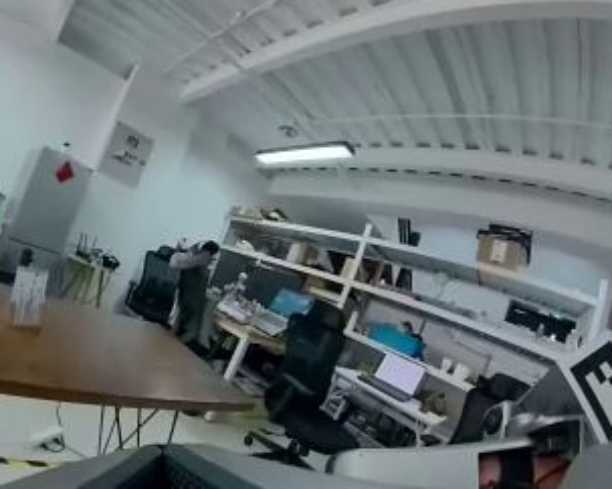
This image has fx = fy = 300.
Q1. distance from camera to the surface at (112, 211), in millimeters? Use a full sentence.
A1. The depth of the surface at (112, 211) is 2700 mm.

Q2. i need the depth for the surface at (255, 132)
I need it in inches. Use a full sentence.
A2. Seen from the camera, the surface at (255, 132) lies at a depth of 157.5 in.

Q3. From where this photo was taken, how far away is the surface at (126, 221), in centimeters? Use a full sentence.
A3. The surface at (126, 221) is at a depth of 284.3 cm.

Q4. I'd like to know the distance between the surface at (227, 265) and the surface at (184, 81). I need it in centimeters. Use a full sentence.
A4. Measured in 3D, the distance from the surface at (227, 265) to the surface at (184, 81) is 221.3 cm.

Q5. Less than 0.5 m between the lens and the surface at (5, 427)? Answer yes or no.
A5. No.

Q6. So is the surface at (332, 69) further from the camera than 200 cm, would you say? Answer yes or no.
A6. Yes.

